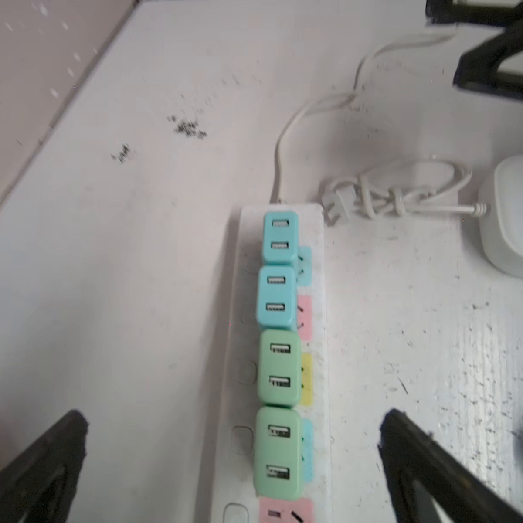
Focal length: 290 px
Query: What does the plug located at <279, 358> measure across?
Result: 1.0 inches
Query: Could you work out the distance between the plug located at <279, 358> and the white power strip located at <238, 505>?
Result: 3.8 inches
